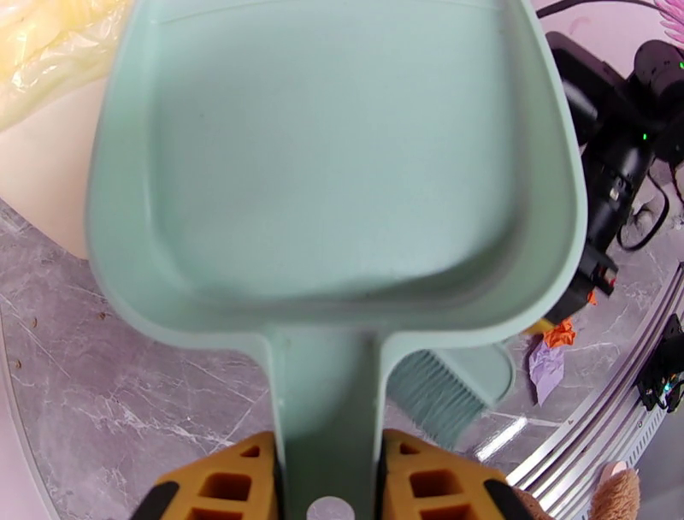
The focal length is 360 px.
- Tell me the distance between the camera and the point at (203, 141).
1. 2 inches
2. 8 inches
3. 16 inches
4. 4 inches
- 4. 4 inches
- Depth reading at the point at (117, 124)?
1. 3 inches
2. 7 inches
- 1. 3 inches
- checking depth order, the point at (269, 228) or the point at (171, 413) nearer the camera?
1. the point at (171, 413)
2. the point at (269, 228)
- 2. the point at (269, 228)
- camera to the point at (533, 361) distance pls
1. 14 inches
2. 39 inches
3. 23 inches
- 1. 14 inches
